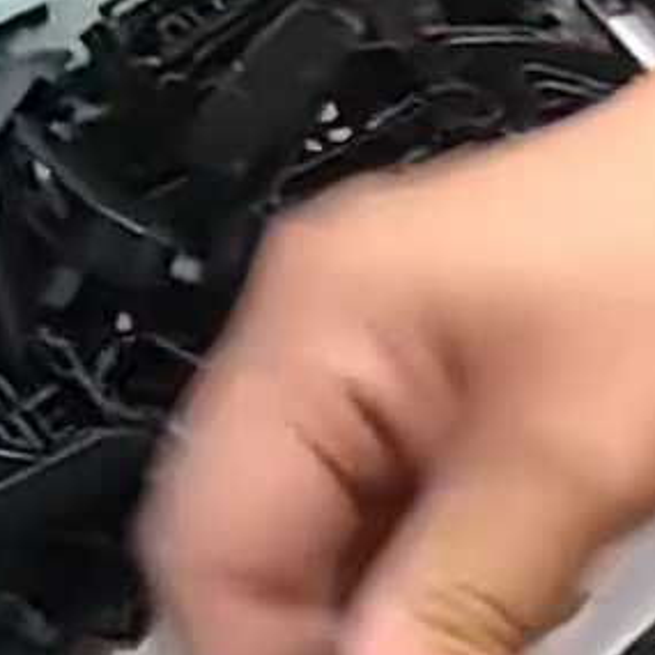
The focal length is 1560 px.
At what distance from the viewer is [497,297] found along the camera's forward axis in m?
0.192

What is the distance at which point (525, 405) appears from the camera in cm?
19.3

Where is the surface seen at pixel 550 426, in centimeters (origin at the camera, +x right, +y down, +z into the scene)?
(2.7, 1.2, 19.1)

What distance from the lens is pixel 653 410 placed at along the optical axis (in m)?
0.191

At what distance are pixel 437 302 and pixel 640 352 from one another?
26 mm

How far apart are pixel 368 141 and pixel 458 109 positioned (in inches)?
0.81

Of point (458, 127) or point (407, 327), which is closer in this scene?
point (407, 327)

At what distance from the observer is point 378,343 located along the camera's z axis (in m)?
0.191

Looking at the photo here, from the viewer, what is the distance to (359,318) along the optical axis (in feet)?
0.628

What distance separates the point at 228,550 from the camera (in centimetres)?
19.5

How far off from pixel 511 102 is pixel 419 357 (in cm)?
15.0

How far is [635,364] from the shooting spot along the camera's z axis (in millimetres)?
192

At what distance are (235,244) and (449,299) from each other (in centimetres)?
13.1

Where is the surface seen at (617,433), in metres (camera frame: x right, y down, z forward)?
(0.036, 0.013, 0.191)

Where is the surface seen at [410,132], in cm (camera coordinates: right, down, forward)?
(1.8, -4.2, 33.1)

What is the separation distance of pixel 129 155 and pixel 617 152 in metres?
0.154

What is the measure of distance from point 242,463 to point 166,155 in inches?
6.19

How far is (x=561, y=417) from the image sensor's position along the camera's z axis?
19.1 centimetres

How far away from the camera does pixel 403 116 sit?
13.05 inches

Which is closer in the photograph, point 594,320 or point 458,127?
point 594,320
